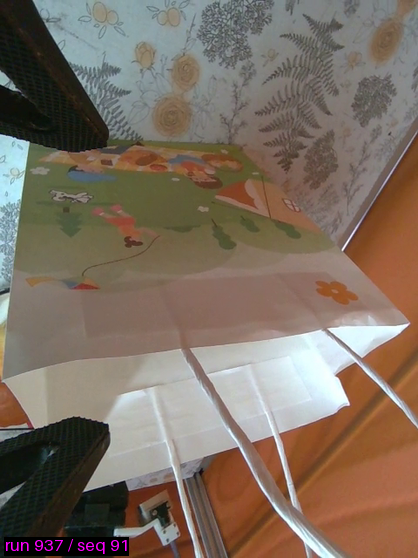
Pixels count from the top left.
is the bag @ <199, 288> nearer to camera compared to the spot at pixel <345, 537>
yep
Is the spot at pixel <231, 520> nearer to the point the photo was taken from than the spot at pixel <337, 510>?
nope
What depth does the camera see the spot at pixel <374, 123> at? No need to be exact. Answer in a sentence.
The distance between the camera and the spot at pixel <374, 123> comes out to 43 centimeters.
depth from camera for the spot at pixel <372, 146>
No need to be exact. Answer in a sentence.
From the lens, the spot at pixel <372, 146> is about 45 centimeters away.
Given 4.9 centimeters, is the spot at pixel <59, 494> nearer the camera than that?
nope
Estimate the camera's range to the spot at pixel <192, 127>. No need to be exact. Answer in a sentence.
The z-distance from the camera to the spot at pixel <192, 127> is 35 centimeters.
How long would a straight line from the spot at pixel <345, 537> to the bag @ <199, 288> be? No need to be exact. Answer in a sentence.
A string stretched from the spot at pixel <345, 537> to the bag @ <199, 288> would measure 60 centimeters.
